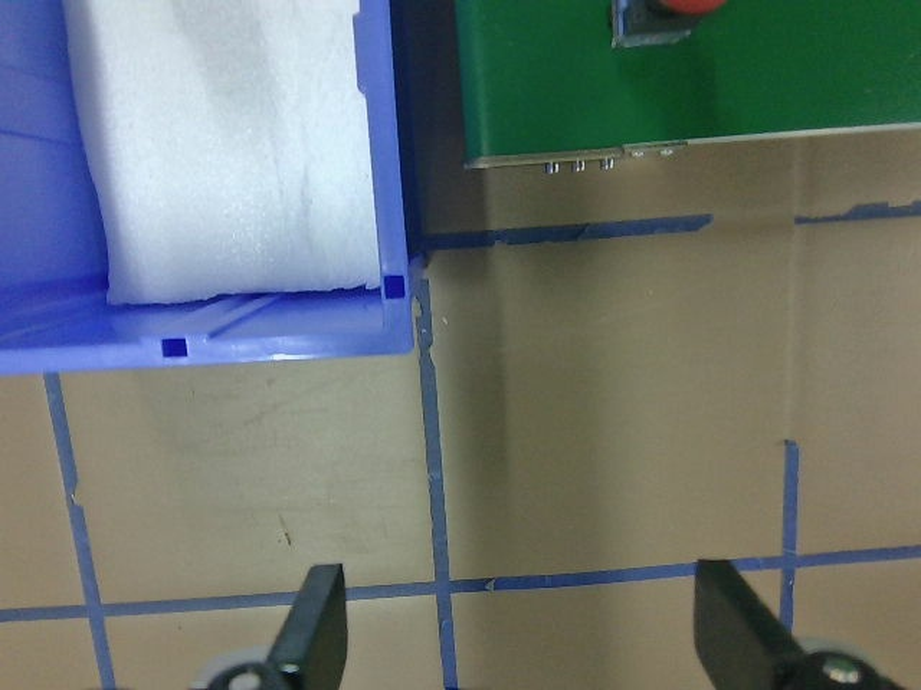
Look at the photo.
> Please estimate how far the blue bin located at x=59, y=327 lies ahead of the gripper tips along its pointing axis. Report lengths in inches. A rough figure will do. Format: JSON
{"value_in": 7}
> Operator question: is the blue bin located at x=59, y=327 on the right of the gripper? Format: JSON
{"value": false}
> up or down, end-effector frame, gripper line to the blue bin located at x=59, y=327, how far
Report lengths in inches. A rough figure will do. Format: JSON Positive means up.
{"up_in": 2}
